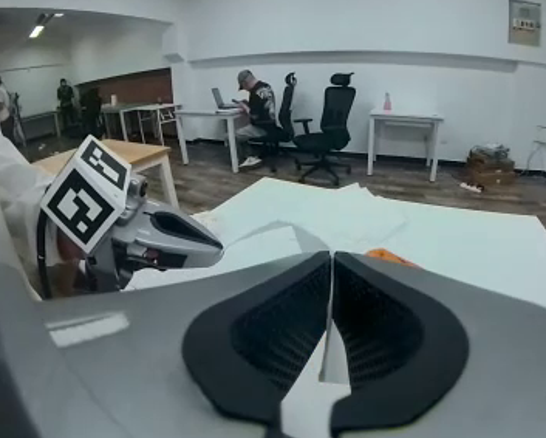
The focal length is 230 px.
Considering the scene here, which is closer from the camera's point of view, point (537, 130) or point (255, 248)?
point (255, 248)

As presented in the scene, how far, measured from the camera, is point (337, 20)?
180.2cm

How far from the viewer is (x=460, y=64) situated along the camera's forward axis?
4.804ft

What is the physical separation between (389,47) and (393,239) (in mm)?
2344

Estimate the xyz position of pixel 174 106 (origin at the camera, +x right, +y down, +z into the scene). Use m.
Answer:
(-1.646, -1.652, 3.398)

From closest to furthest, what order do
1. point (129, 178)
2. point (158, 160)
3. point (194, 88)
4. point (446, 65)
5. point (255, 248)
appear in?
point (129, 178), point (255, 248), point (158, 160), point (446, 65), point (194, 88)

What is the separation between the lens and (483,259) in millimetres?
349

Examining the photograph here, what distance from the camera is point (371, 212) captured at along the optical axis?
53.3 cm

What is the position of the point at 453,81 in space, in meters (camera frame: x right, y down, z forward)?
(1.827, -1.333, 1.596)

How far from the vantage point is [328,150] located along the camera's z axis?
2.08m

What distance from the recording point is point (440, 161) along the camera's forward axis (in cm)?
214.6

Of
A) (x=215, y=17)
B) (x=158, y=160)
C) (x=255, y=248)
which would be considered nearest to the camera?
(x=255, y=248)

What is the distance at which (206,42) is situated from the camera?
2720 millimetres

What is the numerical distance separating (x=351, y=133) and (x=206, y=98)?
2.27 meters

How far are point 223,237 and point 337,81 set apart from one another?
2.11 m

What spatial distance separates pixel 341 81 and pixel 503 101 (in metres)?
1.82

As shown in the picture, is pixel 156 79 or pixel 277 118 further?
pixel 156 79

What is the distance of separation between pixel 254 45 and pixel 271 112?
1054 millimetres

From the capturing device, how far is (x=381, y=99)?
2.11 metres

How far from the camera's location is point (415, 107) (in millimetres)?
1966

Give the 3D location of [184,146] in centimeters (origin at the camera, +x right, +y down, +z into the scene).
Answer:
(-115.6, -86.4, 291.7)

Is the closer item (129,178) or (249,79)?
(129,178)

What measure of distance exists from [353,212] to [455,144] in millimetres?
2391
